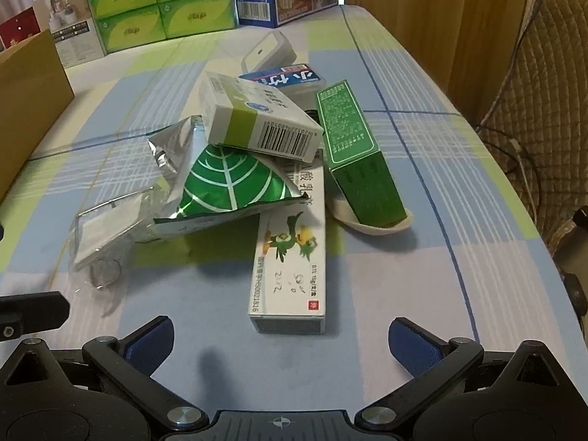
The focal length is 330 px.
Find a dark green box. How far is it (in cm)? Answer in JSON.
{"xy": [359, 152], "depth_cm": 17.4}
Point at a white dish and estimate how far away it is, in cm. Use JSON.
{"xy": [387, 229], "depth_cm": 19.8}
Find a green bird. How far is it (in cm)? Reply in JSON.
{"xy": [286, 239], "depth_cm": 18.9}
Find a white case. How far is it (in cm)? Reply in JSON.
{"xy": [268, 51], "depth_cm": 32.3}
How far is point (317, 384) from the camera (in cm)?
16.4
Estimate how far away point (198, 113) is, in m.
0.333
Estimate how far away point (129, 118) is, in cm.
34.7
